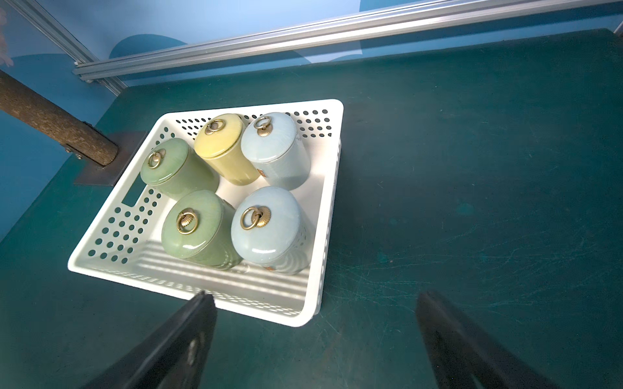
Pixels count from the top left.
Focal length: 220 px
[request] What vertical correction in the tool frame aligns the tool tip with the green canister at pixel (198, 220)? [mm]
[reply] 60 down
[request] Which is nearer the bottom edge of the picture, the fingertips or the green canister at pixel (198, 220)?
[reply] The fingertips.
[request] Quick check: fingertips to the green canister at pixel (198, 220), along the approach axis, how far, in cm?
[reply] 14.7
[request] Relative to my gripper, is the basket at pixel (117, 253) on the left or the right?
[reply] left
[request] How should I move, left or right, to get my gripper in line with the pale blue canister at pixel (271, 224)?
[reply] left
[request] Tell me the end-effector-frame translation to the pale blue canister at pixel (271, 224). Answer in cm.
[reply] 4.4 left / 5.0 down / 12.6 forward
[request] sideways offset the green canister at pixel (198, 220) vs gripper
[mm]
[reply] 134 left
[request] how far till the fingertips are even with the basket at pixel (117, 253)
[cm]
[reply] 18.7
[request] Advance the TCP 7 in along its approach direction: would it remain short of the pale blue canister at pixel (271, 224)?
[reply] Nope.
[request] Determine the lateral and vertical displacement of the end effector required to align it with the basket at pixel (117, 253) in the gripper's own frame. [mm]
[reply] 295 left / 145 down
